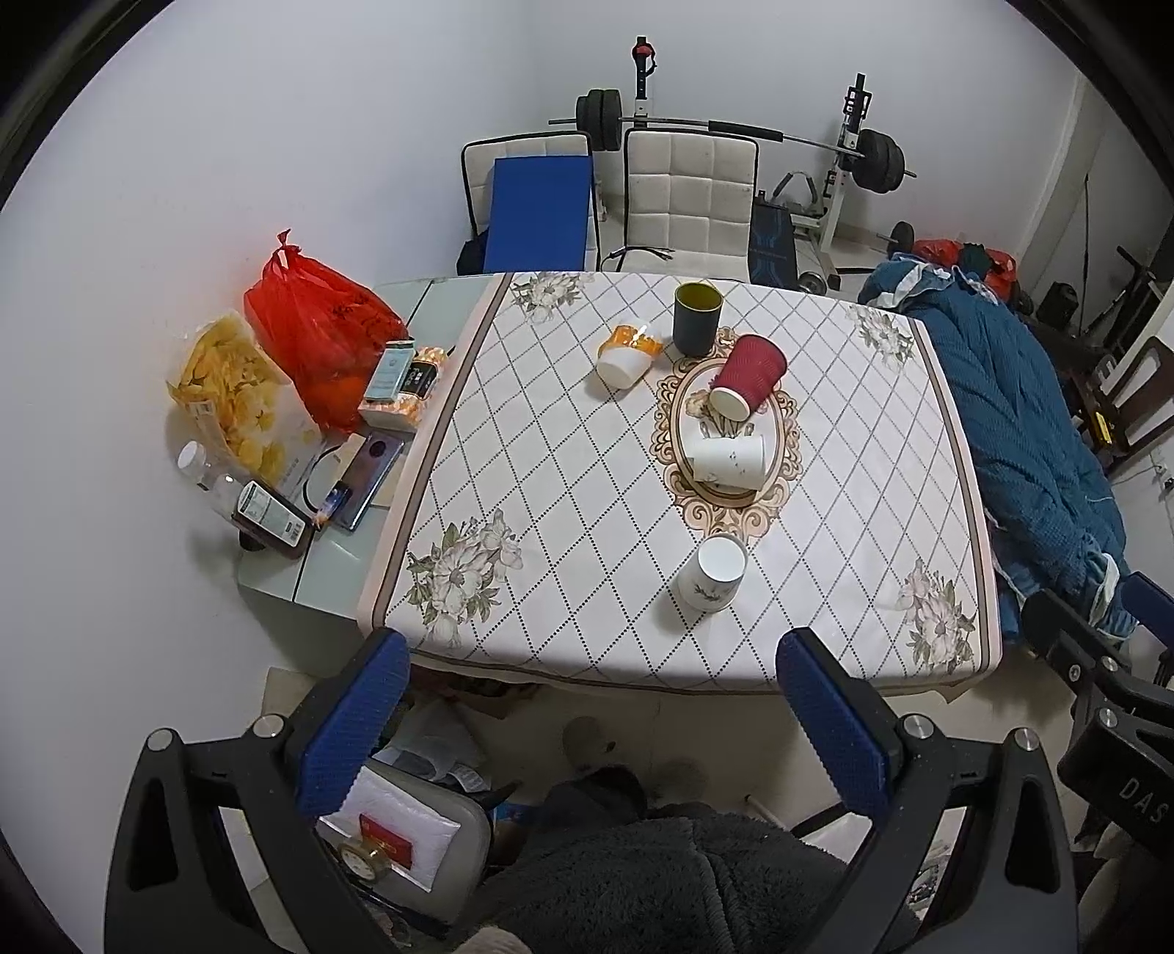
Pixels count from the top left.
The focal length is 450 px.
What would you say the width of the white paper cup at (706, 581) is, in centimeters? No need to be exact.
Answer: 6 cm.
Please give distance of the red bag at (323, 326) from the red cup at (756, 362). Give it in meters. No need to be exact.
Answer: 0.64 m.
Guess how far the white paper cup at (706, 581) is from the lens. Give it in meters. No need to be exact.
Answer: 0.44 m.
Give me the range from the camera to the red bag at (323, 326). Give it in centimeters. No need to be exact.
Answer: 57 cm.
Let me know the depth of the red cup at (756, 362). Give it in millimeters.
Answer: 575 mm.
